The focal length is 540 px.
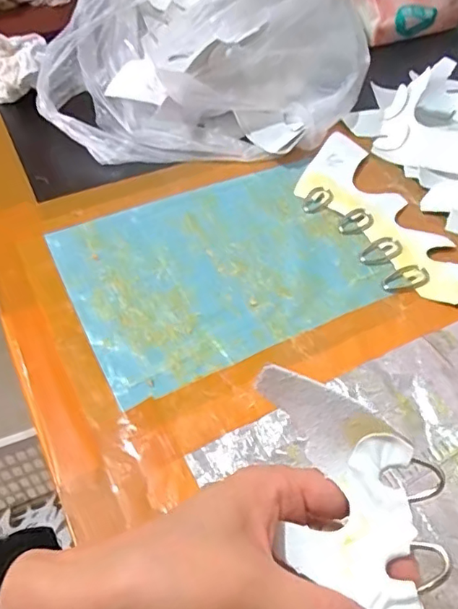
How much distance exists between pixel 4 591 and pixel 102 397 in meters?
0.131

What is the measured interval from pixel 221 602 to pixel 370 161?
406mm

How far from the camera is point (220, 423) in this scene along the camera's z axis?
0.313 metres

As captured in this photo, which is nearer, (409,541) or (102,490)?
(409,541)

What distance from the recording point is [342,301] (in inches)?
14.80

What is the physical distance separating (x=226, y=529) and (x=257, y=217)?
28.2 cm

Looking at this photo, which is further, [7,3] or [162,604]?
[7,3]

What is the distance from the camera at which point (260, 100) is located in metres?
0.522

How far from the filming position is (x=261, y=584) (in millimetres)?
186

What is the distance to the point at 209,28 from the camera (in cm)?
50.4

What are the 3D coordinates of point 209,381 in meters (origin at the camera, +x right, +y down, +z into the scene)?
(-0.012, 0.047, 0.335)

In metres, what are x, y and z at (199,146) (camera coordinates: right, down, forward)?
(-0.026, -0.144, 0.495)

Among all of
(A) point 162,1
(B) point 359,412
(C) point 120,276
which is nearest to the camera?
(B) point 359,412

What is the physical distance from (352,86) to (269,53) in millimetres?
90

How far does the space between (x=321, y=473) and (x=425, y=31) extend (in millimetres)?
630

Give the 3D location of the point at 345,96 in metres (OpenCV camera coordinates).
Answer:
(0.115, -0.205, 0.532)

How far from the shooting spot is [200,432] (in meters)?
0.311

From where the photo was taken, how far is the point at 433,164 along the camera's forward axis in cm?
46.8

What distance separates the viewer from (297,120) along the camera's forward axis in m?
0.531

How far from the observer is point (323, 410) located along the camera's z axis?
0.721 feet

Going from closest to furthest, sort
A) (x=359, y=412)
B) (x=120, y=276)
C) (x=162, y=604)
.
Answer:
1. (x=162, y=604)
2. (x=359, y=412)
3. (x=120, y=276)

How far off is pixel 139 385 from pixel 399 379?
15.8 centimetres

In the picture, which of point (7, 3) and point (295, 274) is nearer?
point (295, 274)
